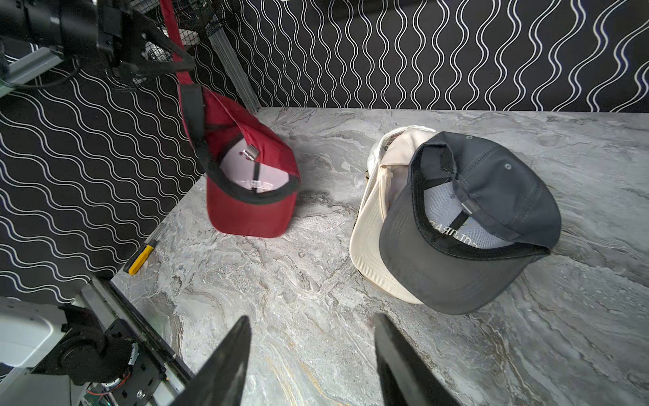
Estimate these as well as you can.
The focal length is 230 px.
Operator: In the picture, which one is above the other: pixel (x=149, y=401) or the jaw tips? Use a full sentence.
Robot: The jaw tips appear above pixel (x=149, y=401) in the picture.
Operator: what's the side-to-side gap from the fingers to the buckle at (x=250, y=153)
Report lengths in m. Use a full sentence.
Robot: The left/right gap between the gripper fingers and the buckle at (x=250, y=153) measures 0.118 m to the left.
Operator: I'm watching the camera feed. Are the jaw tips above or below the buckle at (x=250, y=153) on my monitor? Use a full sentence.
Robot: In the image, the jaw tips are below the buckle at (x=250, y=153).
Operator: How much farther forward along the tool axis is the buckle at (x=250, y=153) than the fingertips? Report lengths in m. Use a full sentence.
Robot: The along-axis distance from the fingertips to the buckle at (x=250, y=153) works out to 0.337 m.
